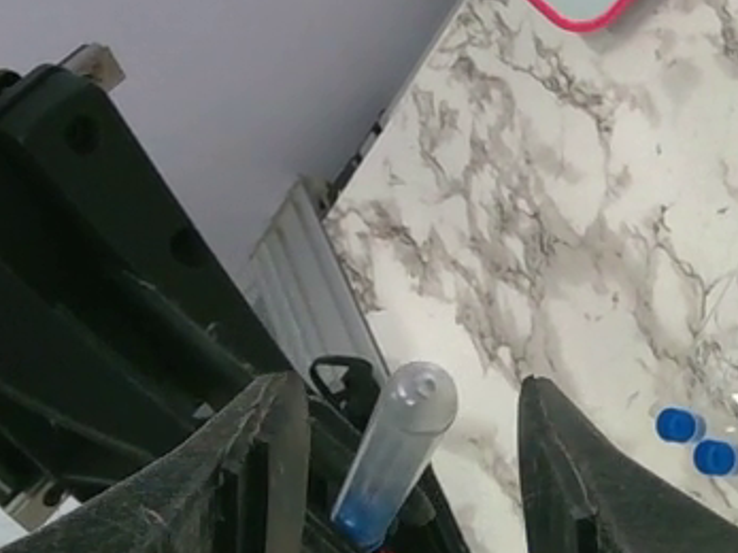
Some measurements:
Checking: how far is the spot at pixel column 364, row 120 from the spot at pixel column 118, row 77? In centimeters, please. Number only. 54.2
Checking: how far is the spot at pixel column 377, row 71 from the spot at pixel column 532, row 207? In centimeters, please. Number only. 22.6
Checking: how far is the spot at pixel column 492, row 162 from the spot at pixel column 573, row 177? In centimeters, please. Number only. 7.4
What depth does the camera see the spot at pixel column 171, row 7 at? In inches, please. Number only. 24.9
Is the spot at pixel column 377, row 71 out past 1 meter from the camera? No
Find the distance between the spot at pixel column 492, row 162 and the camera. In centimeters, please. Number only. 58.3
